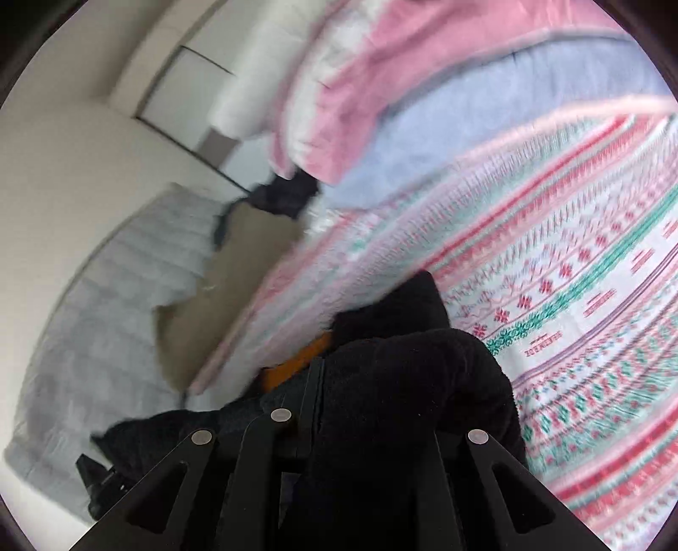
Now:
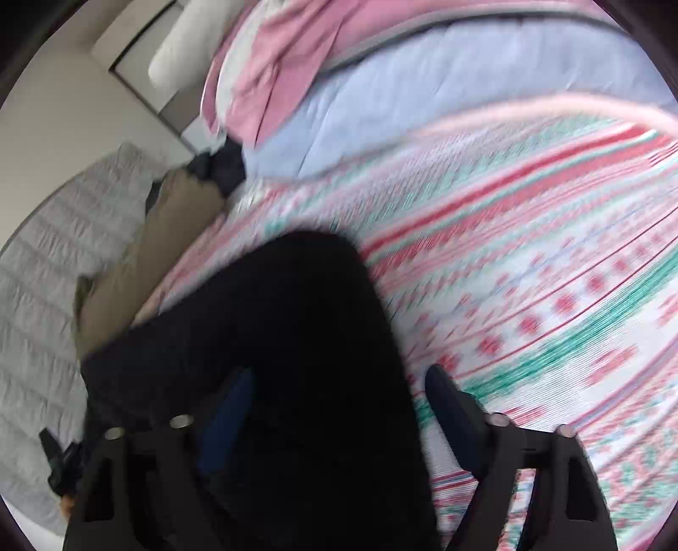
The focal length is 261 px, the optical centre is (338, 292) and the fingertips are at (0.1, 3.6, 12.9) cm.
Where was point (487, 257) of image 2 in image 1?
[517, 251]
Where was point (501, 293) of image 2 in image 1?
[526, 271]
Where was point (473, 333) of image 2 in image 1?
[513, 297]
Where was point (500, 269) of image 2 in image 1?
[526, 258]
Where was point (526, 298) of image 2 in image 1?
[543, 271]
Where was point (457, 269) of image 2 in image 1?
[498, 261]
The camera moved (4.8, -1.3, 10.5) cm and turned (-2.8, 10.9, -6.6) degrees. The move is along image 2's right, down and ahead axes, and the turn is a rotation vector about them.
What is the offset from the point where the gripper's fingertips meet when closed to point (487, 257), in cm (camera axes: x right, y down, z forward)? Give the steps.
Match in image 1: (517, 251)
Lens distortion: too large to triangulate
Estimated depth ~ 17.5 cm
Right of the camera ~ 11.4 cm
Down from the camera ~ -2.7 cm
From the fingertips = (right, down, depth) - fingertips = (11.4, -2.7, 17.5) - (0.1, 3.6, 12.9) = (11.3, -6.3, 4.6) cm
Between the fingers? no
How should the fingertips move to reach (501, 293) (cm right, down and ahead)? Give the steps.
Match in image 1: (526, 271)
Lens distortion: too large to triangulate
Estimated depth ~ 15.7 cm
Right of the camera ~ 11.4 cm
Down from the camera ~ 0.0 cm
From the fingertips = (right, down, depth) - fingertips = (11.4, 0.0, 15.7) - (0.1, 3.6, 12.9) = (11.3, -3.6, 2.8) cm
Between the fingers? no
